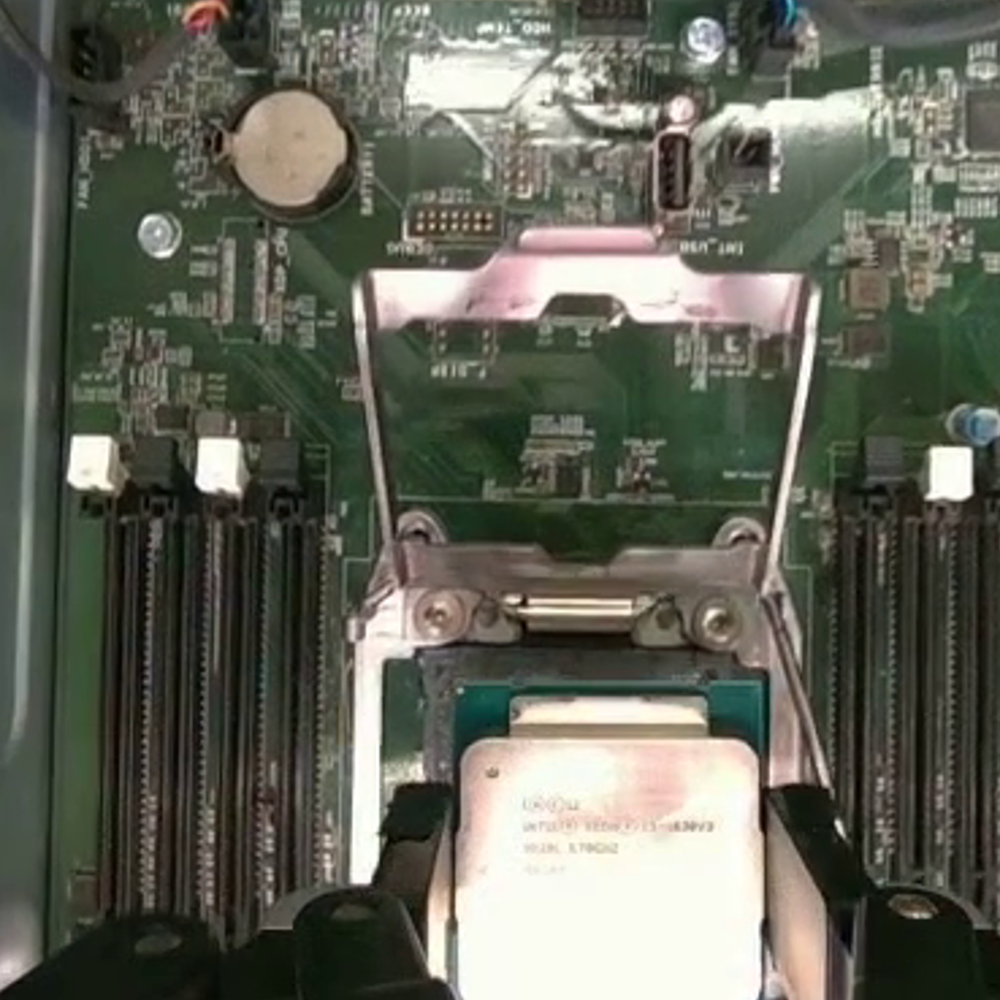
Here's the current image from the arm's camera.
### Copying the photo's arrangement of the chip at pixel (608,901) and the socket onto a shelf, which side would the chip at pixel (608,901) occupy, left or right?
right

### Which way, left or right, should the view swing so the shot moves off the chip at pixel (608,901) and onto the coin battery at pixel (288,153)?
left

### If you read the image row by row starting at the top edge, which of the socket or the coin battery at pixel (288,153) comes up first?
the coin battery

